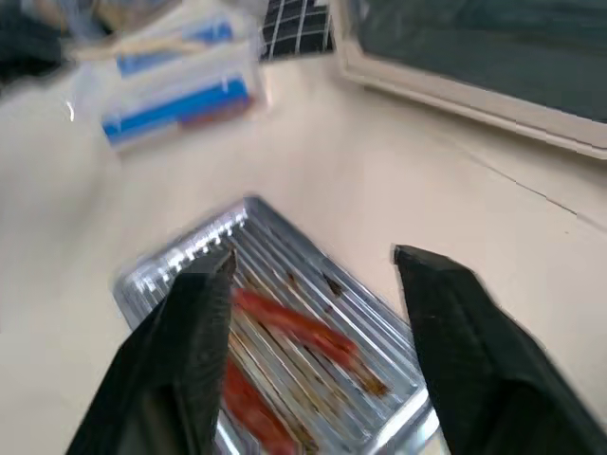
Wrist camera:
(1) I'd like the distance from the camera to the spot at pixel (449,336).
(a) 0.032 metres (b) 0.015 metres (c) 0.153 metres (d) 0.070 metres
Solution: d
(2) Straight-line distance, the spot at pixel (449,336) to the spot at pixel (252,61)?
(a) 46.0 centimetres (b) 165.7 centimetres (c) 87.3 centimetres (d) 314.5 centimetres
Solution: a
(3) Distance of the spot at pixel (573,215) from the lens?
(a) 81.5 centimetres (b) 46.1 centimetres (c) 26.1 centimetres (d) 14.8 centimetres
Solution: c
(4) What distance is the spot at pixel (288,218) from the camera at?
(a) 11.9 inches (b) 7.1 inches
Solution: a
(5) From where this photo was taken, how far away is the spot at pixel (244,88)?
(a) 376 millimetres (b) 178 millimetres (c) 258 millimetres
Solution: a
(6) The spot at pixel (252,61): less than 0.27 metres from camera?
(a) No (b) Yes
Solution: a
